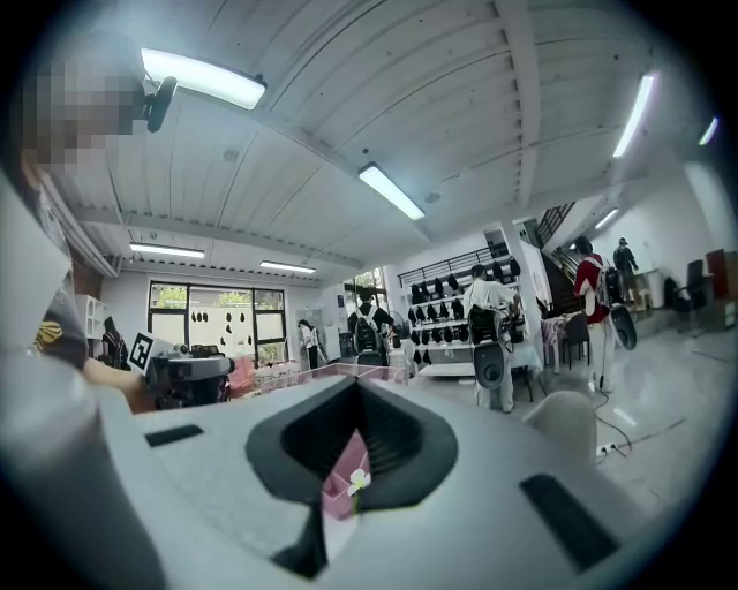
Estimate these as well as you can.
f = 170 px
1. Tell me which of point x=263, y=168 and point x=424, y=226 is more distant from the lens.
Point x=424, y=226
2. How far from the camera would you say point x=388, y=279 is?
26.1 feet
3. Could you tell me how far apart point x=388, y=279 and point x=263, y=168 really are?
22.7 feet
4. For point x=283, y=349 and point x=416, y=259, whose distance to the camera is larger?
Point x=416, y=259
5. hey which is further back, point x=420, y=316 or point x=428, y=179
Point x=420, y=316
